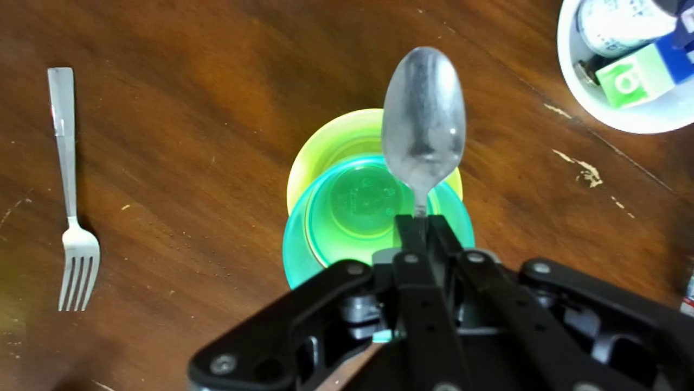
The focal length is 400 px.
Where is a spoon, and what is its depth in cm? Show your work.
Location: (424, 116)
Edges: (423, 46), (423, 214)
Size in pixels = 214 − 46 = 168 px
Actual size ≈ 6.9 cm
Distance from the camera = focal length × actual size / size in pixels = 400 × 6.9 / 168 = 16.4 cm
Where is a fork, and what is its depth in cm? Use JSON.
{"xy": [68, 174], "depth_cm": 31.0}
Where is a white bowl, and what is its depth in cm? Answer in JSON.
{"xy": [631, 122], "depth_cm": 28.0}
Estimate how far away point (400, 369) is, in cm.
8.4
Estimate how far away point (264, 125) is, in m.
0.309
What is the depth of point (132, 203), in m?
0.317
